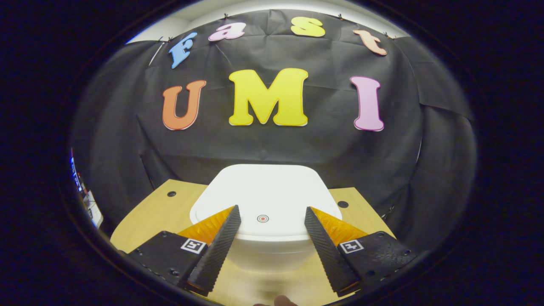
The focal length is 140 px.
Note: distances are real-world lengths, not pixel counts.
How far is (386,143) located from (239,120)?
0.735 metres

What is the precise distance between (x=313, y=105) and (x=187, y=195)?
74.9 centimetres

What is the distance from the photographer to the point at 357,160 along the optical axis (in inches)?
22.80

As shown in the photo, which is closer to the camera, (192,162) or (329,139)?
(329,139)

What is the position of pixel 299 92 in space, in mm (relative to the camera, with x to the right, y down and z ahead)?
(113, -312, 506)

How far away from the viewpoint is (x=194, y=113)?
22.10 inches

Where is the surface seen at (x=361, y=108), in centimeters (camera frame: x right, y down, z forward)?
(38.8, -24.9, 46.8)

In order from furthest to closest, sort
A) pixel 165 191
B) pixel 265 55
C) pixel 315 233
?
pixel 165 191, pixel 265 55, pixel 315 233

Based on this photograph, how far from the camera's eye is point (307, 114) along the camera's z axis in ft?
1.743

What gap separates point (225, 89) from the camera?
20.62 inches

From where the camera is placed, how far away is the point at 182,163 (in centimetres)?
64.6

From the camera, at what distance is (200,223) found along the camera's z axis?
3.94 inches

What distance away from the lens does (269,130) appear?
567 mm

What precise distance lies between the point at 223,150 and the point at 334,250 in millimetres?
616

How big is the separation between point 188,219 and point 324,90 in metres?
0.820

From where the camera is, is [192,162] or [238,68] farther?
[192,162]

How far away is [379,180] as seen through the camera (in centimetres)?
58.2

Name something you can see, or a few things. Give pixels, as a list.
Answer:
- white desktop bin [267,255]
